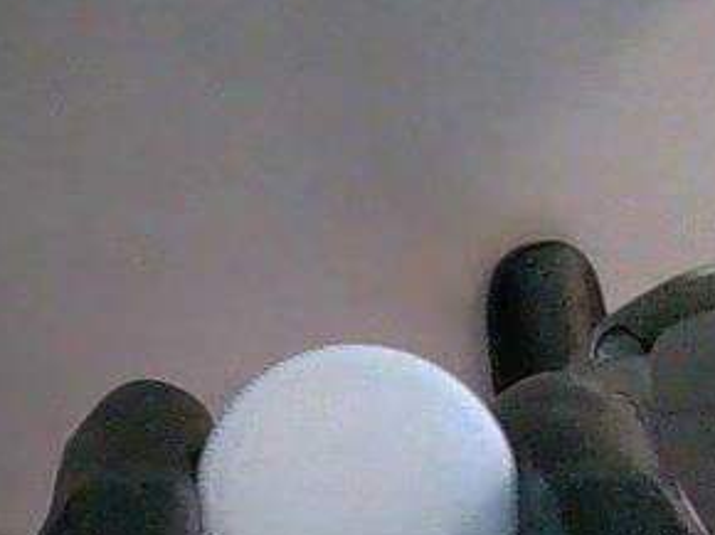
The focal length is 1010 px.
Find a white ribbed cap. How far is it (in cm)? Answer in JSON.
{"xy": [356, 516], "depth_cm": 8.3}
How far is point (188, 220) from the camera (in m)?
0.61
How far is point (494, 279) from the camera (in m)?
0.60
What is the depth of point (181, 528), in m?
0.08
